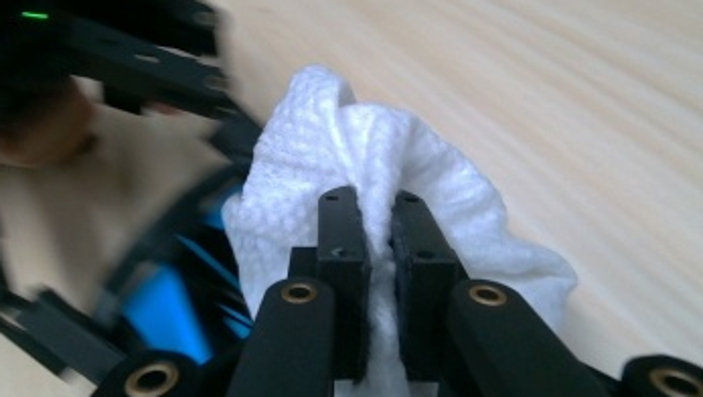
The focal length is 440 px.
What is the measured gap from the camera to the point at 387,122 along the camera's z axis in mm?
103

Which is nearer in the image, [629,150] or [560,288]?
[560,288]

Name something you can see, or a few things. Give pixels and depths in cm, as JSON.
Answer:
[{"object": "white wipe", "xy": [442, 181], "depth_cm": 11.0}]

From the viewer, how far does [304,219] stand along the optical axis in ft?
0.313

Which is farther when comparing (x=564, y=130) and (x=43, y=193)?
(x=43, y=193)

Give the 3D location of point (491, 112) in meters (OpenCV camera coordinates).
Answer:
(0.054, -0.034, 0.174)

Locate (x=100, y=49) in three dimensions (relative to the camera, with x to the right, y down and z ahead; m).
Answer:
(-0.074, -0.044, 0.124)

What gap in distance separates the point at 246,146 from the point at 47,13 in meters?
0.067

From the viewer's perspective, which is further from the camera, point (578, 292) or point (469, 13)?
point (469, 13)

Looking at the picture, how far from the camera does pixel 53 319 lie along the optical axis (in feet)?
0.352

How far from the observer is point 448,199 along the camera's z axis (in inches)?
4.20

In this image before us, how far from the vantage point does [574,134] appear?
163 mm

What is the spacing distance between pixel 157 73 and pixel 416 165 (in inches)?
3.25

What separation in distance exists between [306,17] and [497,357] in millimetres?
211

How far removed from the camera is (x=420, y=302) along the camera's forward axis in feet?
0.245

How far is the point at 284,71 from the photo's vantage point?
0.206 meters

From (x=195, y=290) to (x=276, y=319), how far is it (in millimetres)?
57

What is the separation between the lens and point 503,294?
6.9 centimetres
